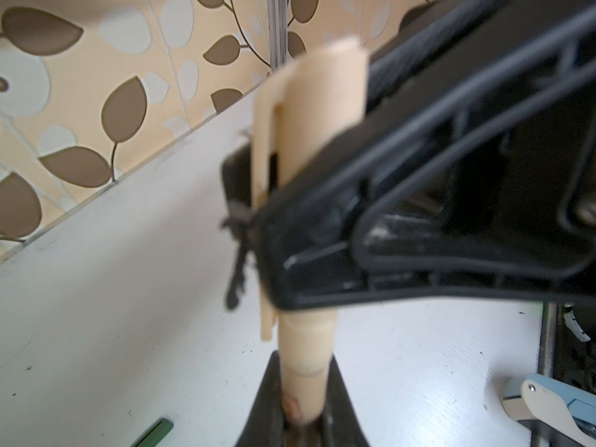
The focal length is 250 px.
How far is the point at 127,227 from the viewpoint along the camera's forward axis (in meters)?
0.422

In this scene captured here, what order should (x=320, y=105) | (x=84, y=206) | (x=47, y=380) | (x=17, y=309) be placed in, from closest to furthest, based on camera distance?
(x=320, y=105) < (x=47, y=380) < (x=17, y=309) < (x=84, y=206)

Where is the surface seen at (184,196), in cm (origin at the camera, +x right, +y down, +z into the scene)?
(-20.8, -4.6, 46.0)

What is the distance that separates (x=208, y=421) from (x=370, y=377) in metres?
0.195

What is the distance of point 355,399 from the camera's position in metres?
0.294

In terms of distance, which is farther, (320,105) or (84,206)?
(84,206)

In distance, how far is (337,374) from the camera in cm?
7.9

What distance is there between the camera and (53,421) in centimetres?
28.1

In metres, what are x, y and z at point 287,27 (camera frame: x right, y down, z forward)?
(-0.028, -0.486, 0.659)

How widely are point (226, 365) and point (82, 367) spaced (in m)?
0.175

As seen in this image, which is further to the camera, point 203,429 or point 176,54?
point 176,54

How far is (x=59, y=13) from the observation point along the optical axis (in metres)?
0.343

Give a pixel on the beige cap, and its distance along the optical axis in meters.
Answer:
[323, 97], 0.042 meters

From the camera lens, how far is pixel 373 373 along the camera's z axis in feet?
1.017

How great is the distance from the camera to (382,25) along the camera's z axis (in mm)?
537

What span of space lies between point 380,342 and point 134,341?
1.054 feet

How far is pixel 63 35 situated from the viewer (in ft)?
1.164

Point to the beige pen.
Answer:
[305,340]

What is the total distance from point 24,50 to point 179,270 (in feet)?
1.097
